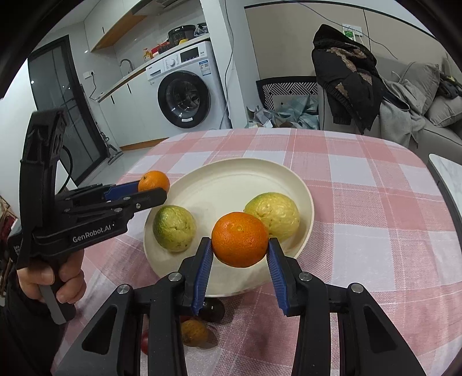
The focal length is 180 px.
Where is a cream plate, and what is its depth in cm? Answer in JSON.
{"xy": [219, 188], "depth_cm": 24.7}
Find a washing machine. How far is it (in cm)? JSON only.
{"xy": [204, 105], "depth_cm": 107.8}
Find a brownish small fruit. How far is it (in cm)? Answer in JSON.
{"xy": [195, 333], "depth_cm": 10.4}
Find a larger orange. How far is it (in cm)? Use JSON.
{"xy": [239, 235], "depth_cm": 10.7}
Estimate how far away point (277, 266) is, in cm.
8.6
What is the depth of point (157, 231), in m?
0.16
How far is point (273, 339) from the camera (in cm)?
10.8
